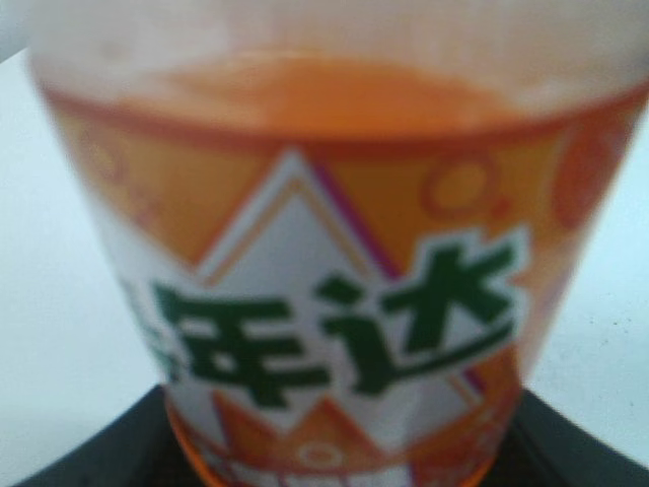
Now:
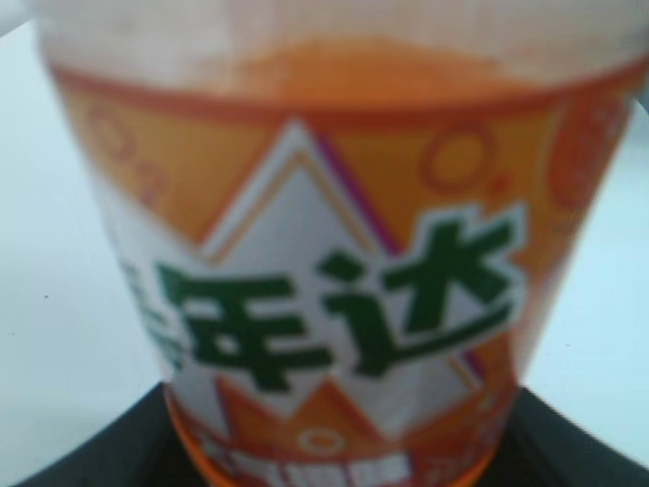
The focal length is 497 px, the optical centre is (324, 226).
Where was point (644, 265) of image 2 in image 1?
[645, 149]
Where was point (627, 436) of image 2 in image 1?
[628, 239]
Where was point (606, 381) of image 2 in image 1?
[614, 211]
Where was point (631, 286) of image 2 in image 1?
[634, 161]
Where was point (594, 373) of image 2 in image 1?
[605, 207]
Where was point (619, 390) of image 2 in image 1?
[623, 215]
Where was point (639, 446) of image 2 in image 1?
[637, 244]
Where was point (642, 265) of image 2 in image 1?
[643, 149]
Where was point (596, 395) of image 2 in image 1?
[607, 217]
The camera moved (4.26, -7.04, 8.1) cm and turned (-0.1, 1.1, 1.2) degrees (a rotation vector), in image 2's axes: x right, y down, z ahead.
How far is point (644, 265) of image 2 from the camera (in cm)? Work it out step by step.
Same point in image 1: (645, 149)
Lens distortion: small
With the camera's turn undone = (645, 149) rotated by (0.1, -1.1, -1.2) degrees = (630, 143)
Disparity in y = 143 - 265 = -122 px
Pixels from centre = 143 - 226 = -83 px
Depth = (focal length * move down - pixels from centre * move ahead) / disparity = (497 * (-7.04) - (-83) * 8.1) / (-122) = (-3498.88 - (-672.3)) / (-122) = -2826.58 / (-122) = 23.2 cm
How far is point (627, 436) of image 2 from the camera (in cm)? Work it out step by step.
Same point in image 1: (628, 239)
Lens distortion: small
With the camera's turn undone = (628, 239) rotated by (0.1, -1.1, -1.2) degrees = (615, 232)
Disparity in y = 232 - 436 = -204 px
Pixels from centre = 232 - 226 = 6 px
Depth = (focal length * move down - pixels from centre * move ahead) / disparity = (497 * (-7.04) - 6 * 8.1) / (-204) = (-3498.88 - 48.6) / (-204) = -3547.48 / (-204) = 17.4 cm
